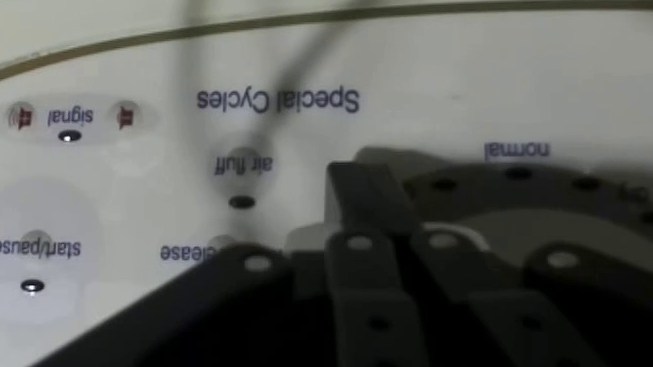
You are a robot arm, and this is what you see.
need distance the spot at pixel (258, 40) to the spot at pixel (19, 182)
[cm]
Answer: Roughly 7.4 cm in a straight line.
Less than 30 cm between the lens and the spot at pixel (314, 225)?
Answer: yes
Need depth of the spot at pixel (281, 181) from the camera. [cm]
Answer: I'd say 18.4 cm.
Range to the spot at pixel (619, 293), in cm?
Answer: Depth: 11.9 cm.
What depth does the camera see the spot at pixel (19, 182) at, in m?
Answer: Estimated at 0.186 m.
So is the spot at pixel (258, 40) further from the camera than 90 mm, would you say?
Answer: yes
